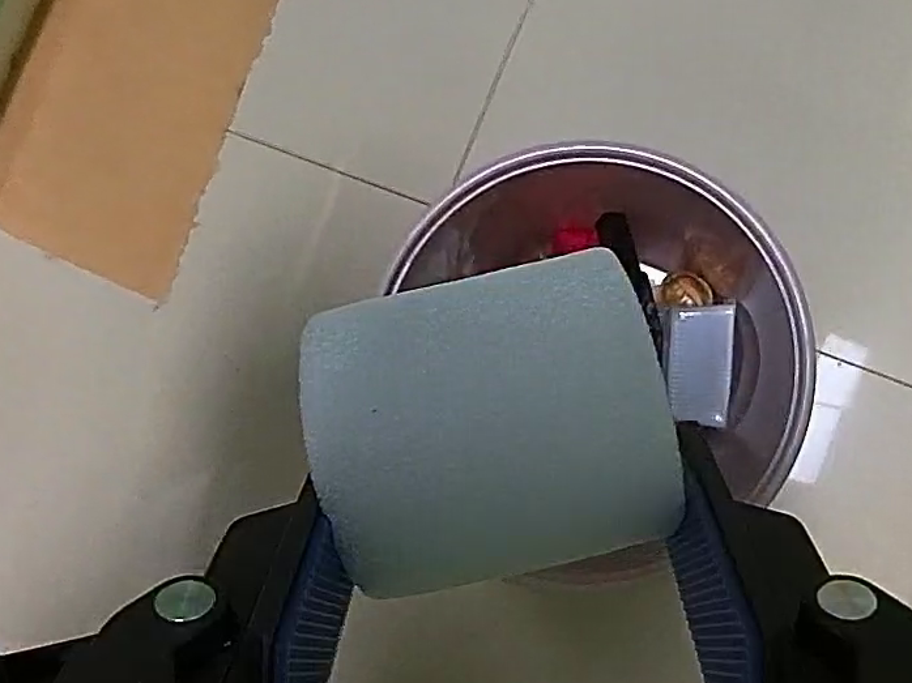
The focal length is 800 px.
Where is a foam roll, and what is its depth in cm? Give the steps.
Location: (489, 428)
Edges: (311, 467), (664, 386)
Size in pixels = sqrt((664 - 311)^2 + (467 - 386)^2) = 362 px
Real size ≈ 4.6 cm
Distance from the camera = focal length * real size / size in pixels = 800 * 4.6 / 362 = 10.2 cm
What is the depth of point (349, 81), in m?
0.619
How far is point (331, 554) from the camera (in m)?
0.096
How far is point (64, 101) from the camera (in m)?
0.663
